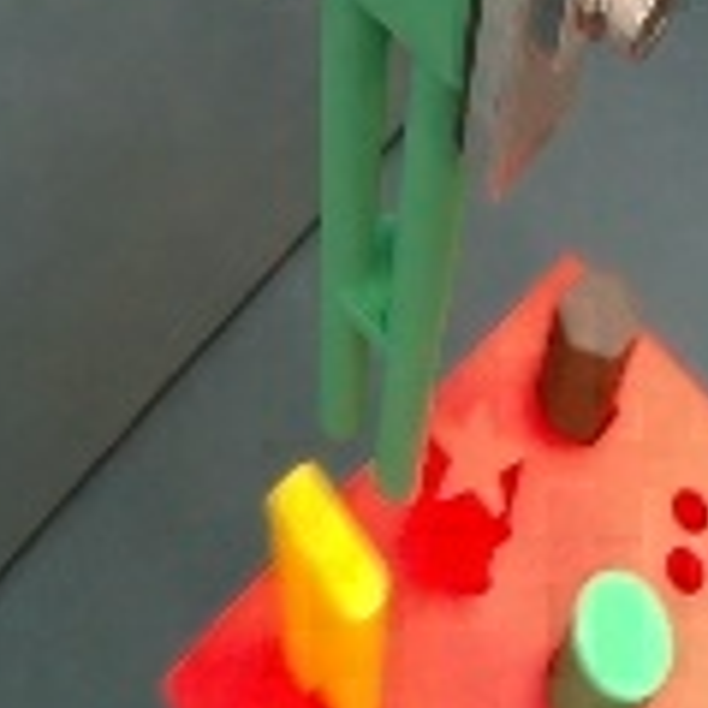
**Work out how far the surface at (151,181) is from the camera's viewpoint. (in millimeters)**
Roughly 442 mm.

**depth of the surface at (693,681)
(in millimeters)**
Its depth is about 359 mm.

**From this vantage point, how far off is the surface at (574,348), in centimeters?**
Roughly 35.9 cm from the viewpoint.

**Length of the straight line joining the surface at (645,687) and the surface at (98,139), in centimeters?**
approx 28.6 cm

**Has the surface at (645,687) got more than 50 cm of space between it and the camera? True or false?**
False.

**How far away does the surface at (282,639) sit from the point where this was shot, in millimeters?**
361 mm.

